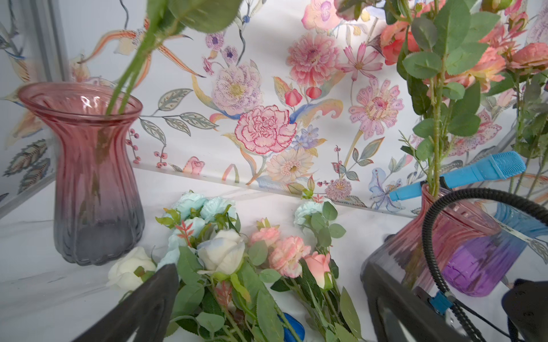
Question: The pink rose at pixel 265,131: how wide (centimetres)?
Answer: Just about 14 centimetres.

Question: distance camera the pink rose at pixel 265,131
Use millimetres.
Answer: It's 507 millimetres away.

